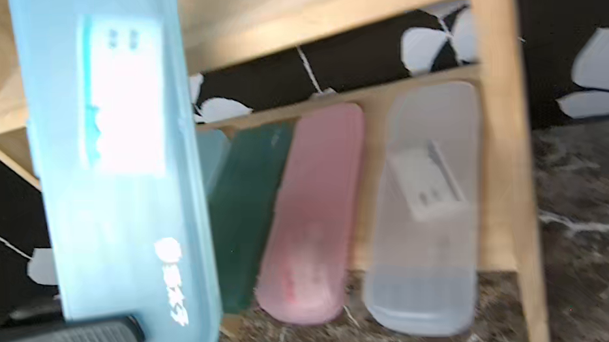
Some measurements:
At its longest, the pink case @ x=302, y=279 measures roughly 20.7 cm.
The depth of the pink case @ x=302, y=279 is 35.5 cm.
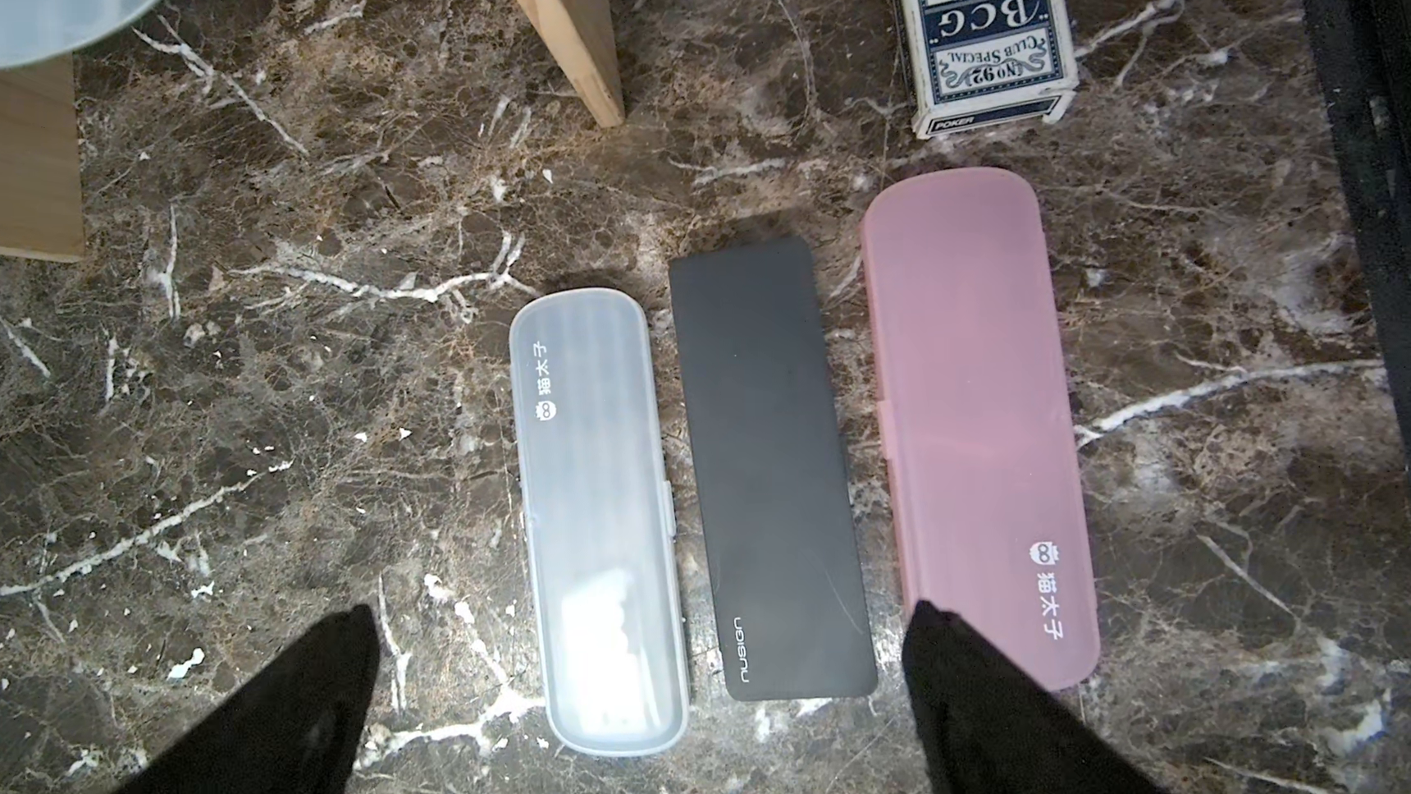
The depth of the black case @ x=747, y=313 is 27.0 cm.
